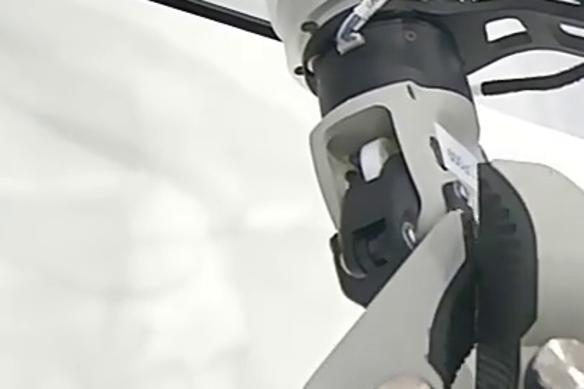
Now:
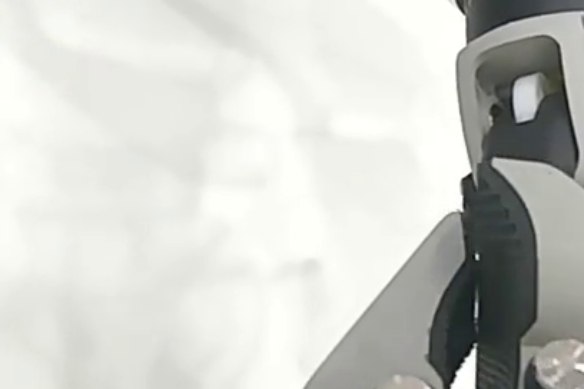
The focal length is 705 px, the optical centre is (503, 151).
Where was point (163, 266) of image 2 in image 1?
[92, 380]
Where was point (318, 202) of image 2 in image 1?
[238, 294]
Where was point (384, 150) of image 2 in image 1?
[297, 235]
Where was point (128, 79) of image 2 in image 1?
[35, 210]
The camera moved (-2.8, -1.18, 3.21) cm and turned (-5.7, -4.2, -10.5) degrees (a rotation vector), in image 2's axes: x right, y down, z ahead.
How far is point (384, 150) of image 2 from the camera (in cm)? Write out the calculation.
Same point in image 1: (297, 235)
Lens distortion: small
With the camera's turn undone = (297, 235) rotated by (5.7, 4.2, 10.5) degrees = (347, 131)
Parallax in x = 347 - 384 = -37 px
Pixels from centre = 347 - 503 = -156 px
Depth = (focal length × move right - pixels from centre × move ahead) / parallax = (705 × (-2.8) - (-156) × 3.21) / (-37) = (-1974 - (-500.76)) / (-37) = -1473.24 / (-37) = 39.8 cm
